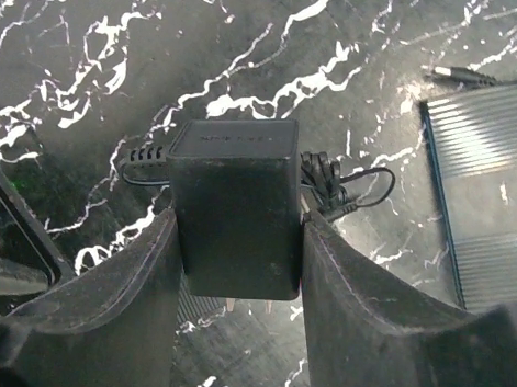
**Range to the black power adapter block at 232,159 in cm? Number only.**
12

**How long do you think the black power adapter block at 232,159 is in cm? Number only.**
5

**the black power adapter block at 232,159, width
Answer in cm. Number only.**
3

